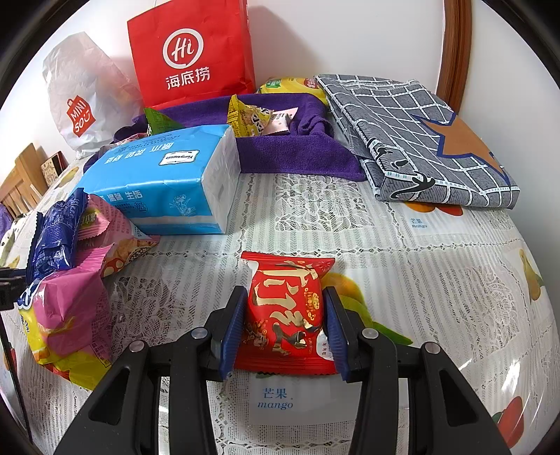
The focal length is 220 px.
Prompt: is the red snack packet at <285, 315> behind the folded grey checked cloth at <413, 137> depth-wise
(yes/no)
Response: No.

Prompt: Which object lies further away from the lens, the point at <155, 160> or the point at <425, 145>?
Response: The point at <425, 145>.

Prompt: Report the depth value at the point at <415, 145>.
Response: Roughly 20.6 cm.

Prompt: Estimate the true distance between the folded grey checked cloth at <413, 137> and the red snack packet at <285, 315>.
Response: Roughly 27.6 cm.

